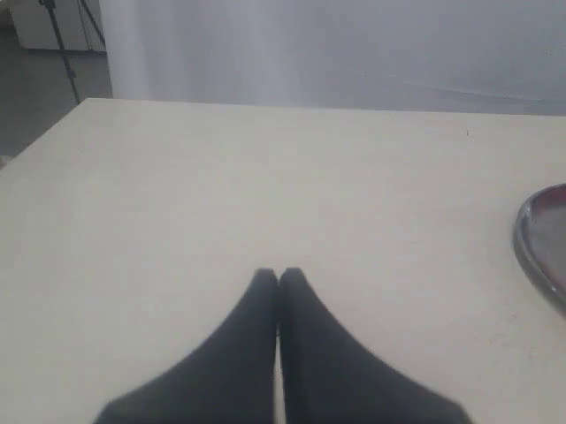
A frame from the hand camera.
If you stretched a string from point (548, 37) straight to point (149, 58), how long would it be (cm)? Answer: 80.1 centimeters.
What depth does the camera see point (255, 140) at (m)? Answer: 0.575 meters.
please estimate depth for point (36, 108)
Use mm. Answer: 2595 millimeters.
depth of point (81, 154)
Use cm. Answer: 54.3 centimeters.
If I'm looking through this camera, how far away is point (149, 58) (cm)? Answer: 92.0 centimeters.
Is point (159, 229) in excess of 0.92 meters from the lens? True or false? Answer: False.
